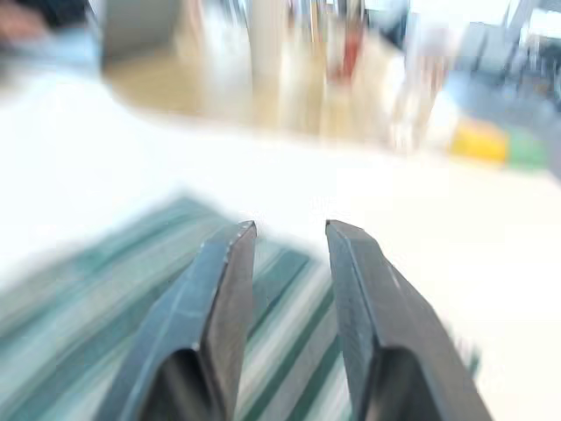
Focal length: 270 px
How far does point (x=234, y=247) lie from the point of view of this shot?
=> It's 7.3 centimeters away.
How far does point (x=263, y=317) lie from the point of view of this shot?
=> It's 17.7 centimeters away.
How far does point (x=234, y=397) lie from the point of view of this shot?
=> It's 6.7 centimeters away.
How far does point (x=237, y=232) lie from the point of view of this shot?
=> It's 8.0 centimeters away.
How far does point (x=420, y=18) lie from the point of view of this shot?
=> It's 32.6 centimeters away.
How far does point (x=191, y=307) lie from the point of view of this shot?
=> It's 5.8 centimeters away.
